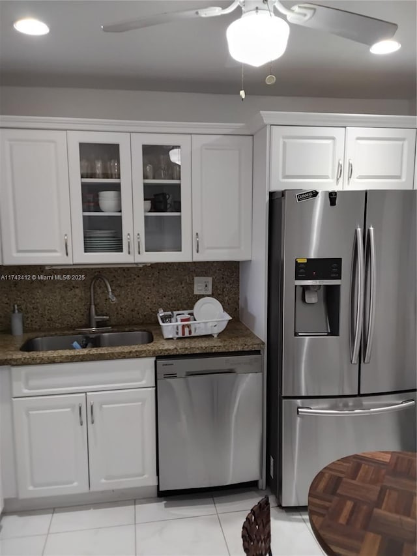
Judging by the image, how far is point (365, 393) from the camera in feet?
7.52

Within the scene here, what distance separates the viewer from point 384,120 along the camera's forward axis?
2.34 metres

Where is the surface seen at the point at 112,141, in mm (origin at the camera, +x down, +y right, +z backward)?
(-823, -578, -2439)

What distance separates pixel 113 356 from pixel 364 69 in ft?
7.40

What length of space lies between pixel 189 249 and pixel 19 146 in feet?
3.79

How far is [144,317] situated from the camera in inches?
114

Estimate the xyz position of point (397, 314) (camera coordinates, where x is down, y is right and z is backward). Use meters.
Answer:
(0.20, 1.05, -2.25)

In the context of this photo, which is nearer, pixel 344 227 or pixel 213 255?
pixel 344 227

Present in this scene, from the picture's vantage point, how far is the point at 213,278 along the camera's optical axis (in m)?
2.96

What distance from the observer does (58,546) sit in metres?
2.07

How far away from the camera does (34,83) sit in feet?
8.41

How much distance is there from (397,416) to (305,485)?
2.19 feet

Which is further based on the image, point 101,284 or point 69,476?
point 101,284

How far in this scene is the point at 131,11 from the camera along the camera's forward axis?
175cm

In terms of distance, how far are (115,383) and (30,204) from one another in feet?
3.82

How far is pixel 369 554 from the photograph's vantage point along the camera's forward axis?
1.06m

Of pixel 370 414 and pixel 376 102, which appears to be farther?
pixel 376 102

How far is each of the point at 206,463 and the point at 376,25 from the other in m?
2.25

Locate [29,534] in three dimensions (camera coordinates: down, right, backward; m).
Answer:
(1.36, -0.95, -2.15)

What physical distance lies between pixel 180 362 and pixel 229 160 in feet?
4.18

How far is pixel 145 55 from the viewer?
2170mm
